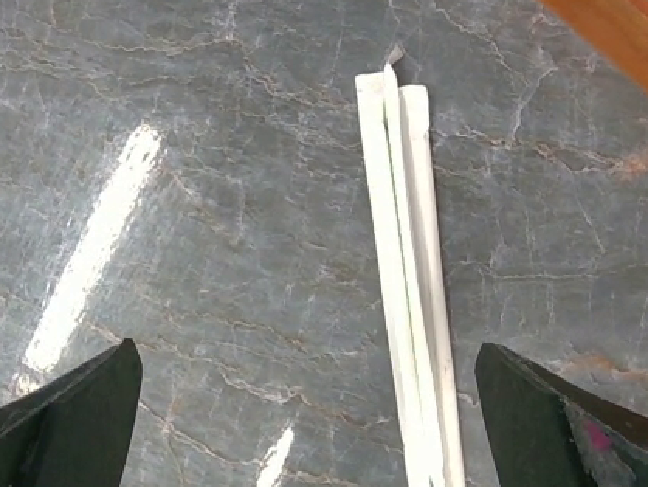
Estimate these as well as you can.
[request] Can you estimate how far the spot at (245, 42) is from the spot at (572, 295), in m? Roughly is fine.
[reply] Close to 0.20 meters.
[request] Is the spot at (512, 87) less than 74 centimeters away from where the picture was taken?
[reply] Yes
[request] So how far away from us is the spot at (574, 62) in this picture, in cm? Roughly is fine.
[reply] About 30 centimeters from the camera.
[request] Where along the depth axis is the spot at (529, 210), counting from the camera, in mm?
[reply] Roughly 300 millimeters from the viewpoint.
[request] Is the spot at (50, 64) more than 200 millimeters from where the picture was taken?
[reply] Yes
